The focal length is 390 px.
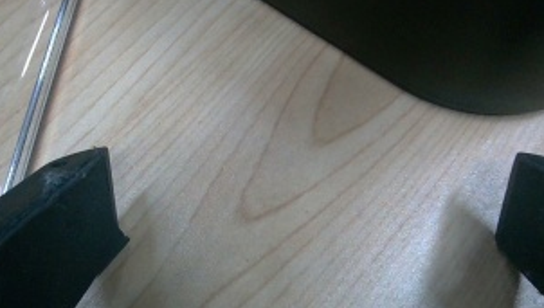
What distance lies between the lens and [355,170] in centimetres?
10.2

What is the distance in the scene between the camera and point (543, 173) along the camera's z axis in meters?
0.07

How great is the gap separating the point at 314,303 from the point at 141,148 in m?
0.06

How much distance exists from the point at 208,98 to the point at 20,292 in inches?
2.66

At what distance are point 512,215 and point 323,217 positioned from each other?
41mm

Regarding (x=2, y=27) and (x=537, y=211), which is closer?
(x=537, y=211)

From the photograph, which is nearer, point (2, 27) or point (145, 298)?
point (145, 298)

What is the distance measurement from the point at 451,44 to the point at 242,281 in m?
0.07

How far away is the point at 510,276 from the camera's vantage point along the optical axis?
9.1 centimetres

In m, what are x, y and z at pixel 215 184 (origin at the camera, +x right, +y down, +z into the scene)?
(-0.015, 0.008, 0.100)

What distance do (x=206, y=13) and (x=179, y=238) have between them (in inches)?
2.81

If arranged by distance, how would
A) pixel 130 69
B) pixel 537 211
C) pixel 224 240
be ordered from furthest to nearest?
pixel 130 69
pixel 224 240
pixel 537 211

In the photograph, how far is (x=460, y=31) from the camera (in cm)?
8.5

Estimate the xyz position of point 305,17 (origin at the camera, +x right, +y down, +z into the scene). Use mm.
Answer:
(10, -41, 116)

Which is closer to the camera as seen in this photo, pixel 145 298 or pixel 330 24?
pixel 145 298

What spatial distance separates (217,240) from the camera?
9.4 cm

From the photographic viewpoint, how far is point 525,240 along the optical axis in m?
0.08

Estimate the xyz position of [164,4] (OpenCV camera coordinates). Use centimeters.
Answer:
(-3.5, -4.8, 12.5)

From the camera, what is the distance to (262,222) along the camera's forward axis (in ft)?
0.32

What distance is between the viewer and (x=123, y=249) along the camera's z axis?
0.09 m

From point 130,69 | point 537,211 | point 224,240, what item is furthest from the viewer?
point 130,69

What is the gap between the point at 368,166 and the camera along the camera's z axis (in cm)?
10.2

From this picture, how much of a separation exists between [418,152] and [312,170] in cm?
2.9
